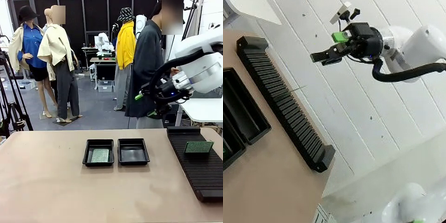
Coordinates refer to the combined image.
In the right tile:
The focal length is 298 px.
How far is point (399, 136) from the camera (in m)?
1.996
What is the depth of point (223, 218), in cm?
46.5
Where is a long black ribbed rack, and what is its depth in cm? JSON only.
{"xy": [283, 101], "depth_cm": 91.2}
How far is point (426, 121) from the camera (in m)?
1.939
